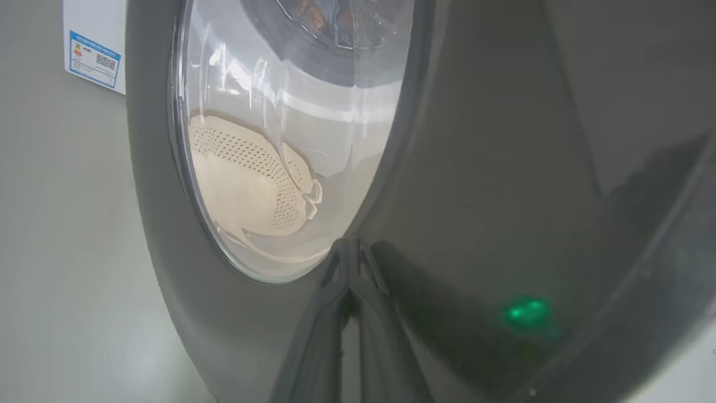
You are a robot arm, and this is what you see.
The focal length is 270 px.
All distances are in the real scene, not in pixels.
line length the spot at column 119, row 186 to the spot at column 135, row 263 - 14.9 cm.
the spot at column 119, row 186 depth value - 50.0 cm.
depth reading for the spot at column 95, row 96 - 49.8 cm.
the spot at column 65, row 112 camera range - 46.1 cm.
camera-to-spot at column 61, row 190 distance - 43.9 cm.
